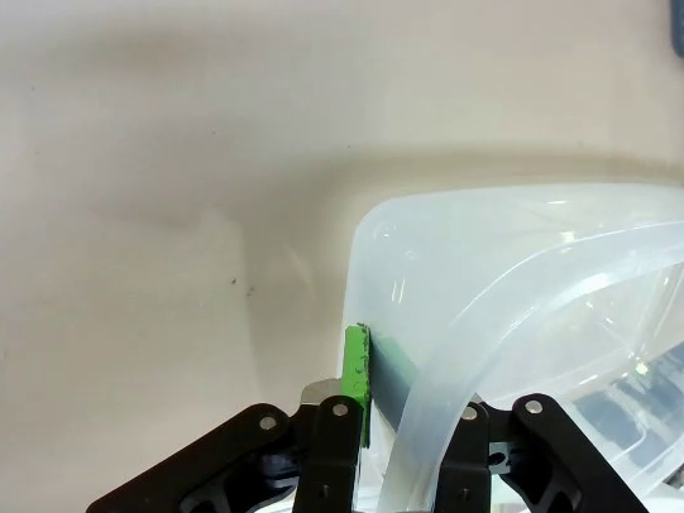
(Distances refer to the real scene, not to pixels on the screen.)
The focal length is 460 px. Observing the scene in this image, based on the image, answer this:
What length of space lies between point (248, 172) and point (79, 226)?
0.064 metres

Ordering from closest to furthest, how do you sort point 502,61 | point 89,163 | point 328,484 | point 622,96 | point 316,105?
point 328,484, point 89,163, point 316,105, point 502,61, point 622,96

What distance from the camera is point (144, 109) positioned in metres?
0.135

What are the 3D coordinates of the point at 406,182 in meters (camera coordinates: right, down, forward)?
(0.027, -0.030, 0.186)

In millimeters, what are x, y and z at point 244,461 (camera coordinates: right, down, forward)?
(-21, 45, 92)

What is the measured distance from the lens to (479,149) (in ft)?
0.635

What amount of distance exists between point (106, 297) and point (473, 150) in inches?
6.41

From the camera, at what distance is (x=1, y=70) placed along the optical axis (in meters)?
0.109

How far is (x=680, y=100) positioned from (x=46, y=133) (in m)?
0.359

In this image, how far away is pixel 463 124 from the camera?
0.185 metres

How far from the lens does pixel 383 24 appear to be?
0.153m

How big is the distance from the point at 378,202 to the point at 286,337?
0.071 metres

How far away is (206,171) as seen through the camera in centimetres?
15.3

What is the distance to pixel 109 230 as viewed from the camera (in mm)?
147

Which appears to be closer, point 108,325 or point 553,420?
point 553,420

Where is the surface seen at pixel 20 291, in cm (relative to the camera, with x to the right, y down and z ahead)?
(-12.0, 1.4, 14.1)

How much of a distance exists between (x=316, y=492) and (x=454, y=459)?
0.101 ft

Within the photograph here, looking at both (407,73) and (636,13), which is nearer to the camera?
(407,73)

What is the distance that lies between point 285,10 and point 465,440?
5.49 inches

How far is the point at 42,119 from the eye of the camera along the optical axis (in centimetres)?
12.2

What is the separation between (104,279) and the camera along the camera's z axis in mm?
154

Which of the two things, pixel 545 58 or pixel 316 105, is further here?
pixel 545 58

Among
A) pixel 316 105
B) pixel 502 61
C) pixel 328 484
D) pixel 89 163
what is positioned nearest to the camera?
pixel 328 484
